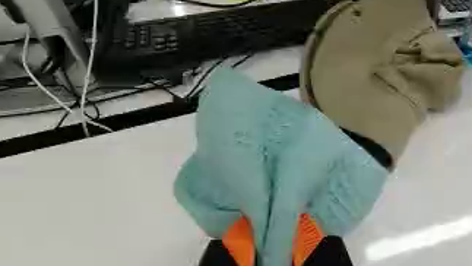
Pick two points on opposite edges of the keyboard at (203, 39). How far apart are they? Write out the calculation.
Physical size ≈ 31.1 cm
Edge pixels: (102, 54), (314, 23)
Size in pixels = sqrt((314 - 102)^2 + (54 - 23)^2) = 214 px
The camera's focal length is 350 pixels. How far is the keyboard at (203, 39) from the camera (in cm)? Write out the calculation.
Distance from the camera = focal length * physical size / size in pixels = 350 * 31.1 / 214 = 50.9 cm
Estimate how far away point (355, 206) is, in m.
0.17
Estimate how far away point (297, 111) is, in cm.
17.1
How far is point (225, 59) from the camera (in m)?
0.52
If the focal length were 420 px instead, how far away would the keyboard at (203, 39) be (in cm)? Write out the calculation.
Distance from the camera = focal length * physical size / size in pixels = 420 * 31.1 / 214 = 61.0 cm
